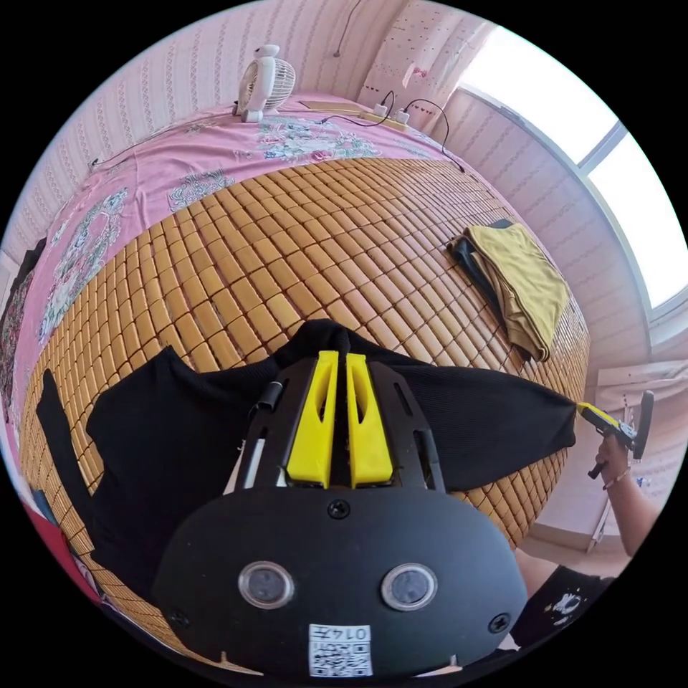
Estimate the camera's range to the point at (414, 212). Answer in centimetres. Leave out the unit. 31.1
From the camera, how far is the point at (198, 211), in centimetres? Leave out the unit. 22.1
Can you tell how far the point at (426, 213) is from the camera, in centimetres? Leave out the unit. 31.9
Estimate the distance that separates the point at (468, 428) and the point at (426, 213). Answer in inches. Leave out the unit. 15.1
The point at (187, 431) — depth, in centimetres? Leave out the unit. 15.0
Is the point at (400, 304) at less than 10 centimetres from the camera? No.
